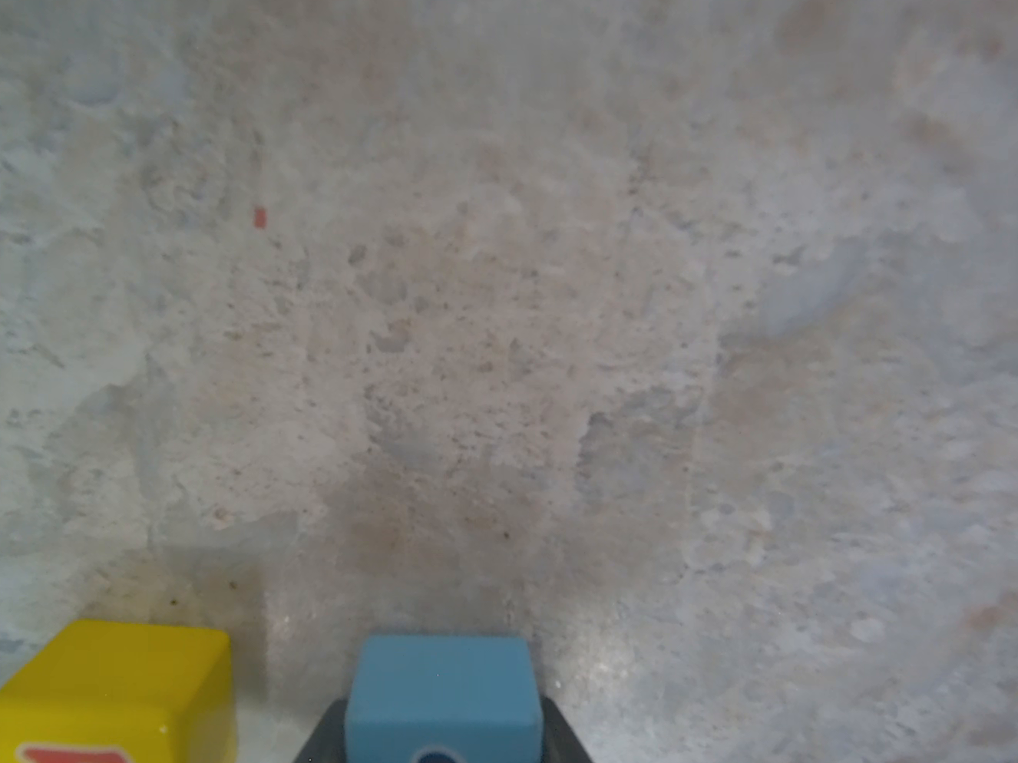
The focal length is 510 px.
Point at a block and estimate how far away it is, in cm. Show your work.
Location: (437, 744)
Opposite edges: (345, 748), (542, 748)
Apparent size = 542 − 345 = 197 px
True size ≈ 2.8 cm
Distance from the camera = focal length × true size / apparent size = 510 × 2.8 / 197 = 7.2 cm
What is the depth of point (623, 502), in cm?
8.2
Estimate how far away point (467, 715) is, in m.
0.074
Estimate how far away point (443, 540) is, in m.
0.084
